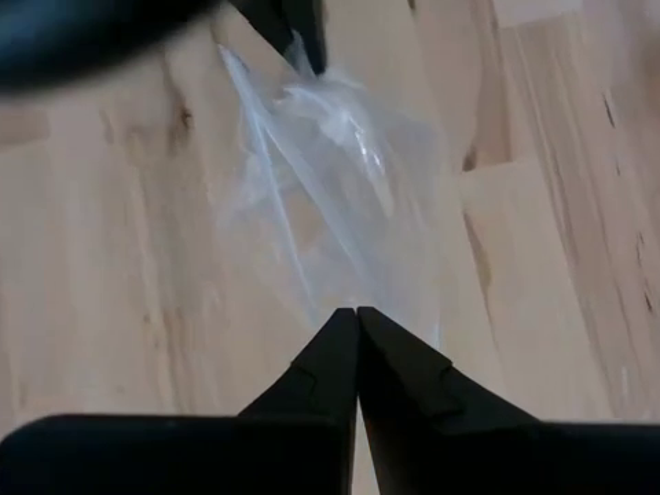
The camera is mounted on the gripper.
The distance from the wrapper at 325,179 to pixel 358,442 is 137 millimetres.
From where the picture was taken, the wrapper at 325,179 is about 243 millimetres away.
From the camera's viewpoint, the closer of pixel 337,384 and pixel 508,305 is pixel 337,384.
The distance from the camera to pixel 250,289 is 237 millimetres.
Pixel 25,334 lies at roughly 241 millimetres from the camera.
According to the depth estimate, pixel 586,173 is 235 millimetres from the camera.
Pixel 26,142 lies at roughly 256 millimetres from the camera.
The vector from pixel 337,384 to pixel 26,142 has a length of 277 millimetres.
